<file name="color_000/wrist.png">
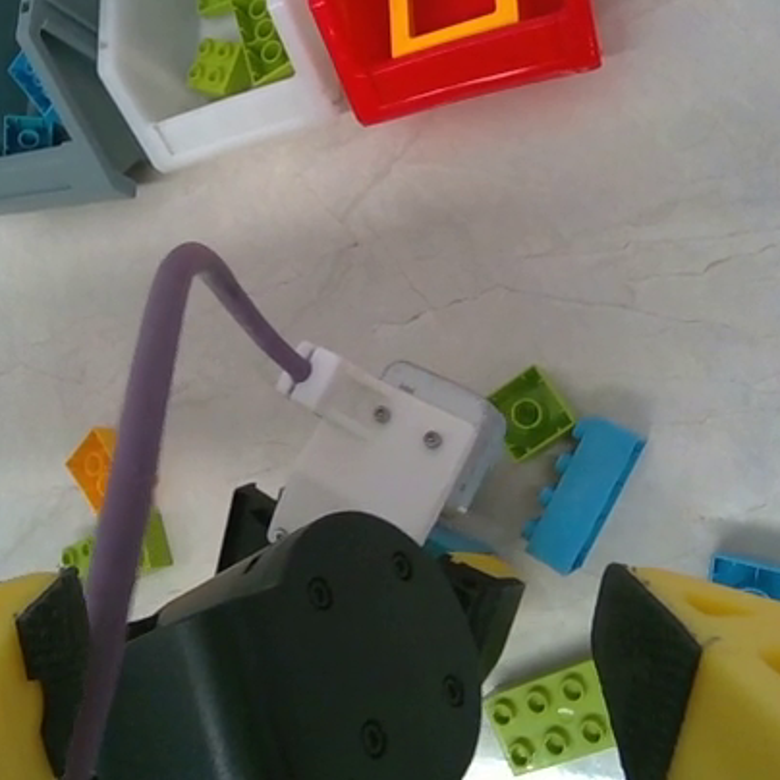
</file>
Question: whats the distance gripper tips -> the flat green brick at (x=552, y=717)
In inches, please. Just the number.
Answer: 10.4

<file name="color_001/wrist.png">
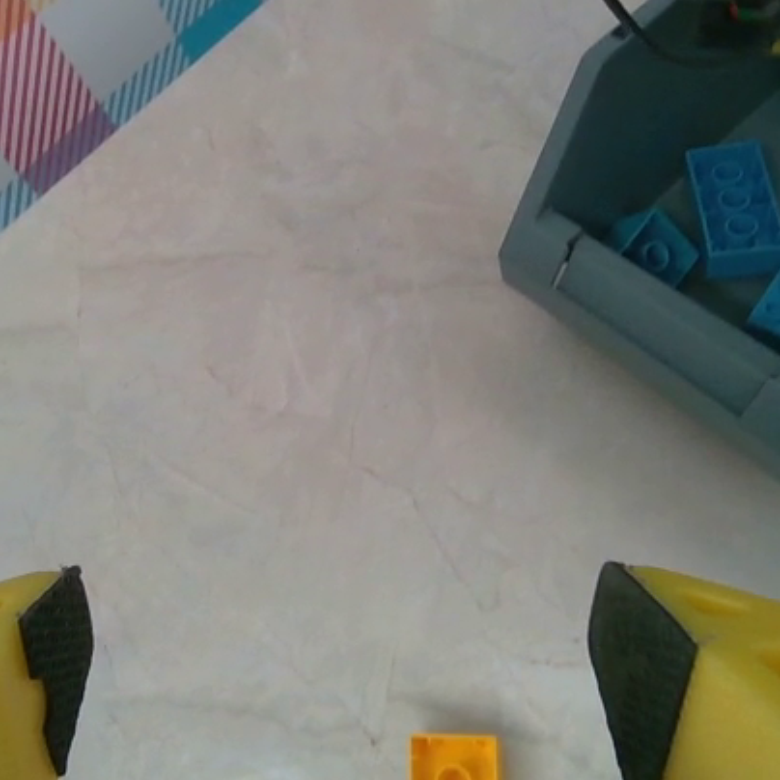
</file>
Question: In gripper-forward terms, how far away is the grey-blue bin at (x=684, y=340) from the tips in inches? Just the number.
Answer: 7.3

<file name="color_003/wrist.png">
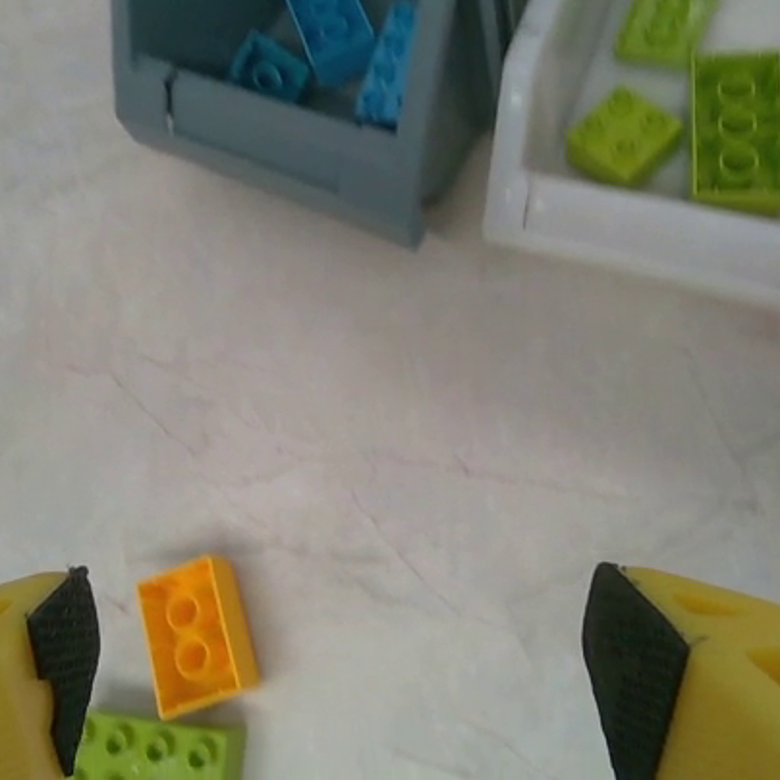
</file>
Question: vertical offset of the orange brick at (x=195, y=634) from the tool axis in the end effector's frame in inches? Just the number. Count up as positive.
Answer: -5.7

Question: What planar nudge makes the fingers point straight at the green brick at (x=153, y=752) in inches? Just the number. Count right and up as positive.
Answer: -2.5, -7.0

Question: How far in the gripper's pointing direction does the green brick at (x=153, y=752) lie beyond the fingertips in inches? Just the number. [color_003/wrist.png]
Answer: 4.0

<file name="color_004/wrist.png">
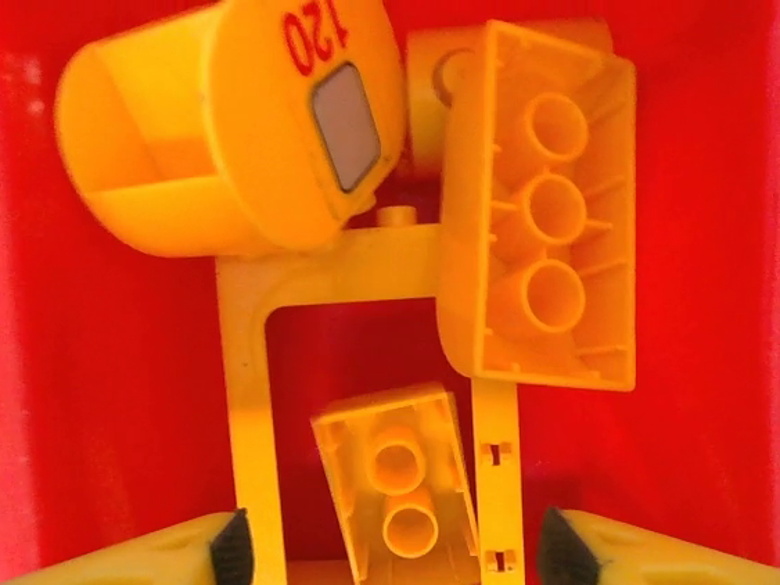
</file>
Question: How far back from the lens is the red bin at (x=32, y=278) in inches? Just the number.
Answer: 3.0

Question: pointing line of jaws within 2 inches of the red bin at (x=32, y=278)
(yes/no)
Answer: no

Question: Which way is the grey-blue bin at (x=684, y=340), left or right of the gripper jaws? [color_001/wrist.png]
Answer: right

